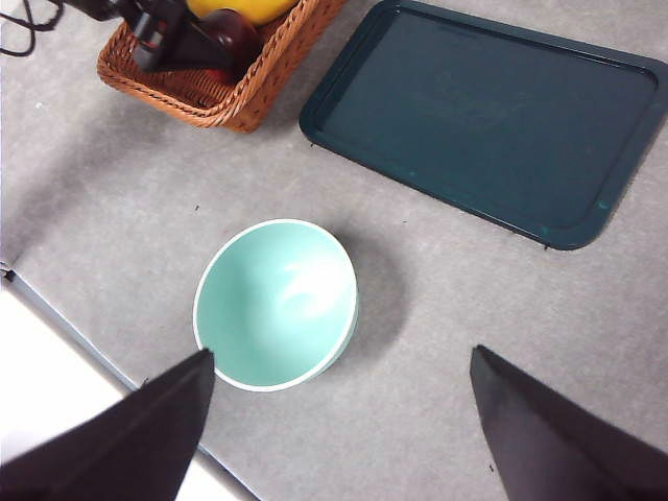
Splitting the image down the middle, would the right piece hold more or less of the dark green tray at pixel 525,127 than the left piece? more
Should a person facing the camera turn right to look at the dark green tray at pixel 525,127? no
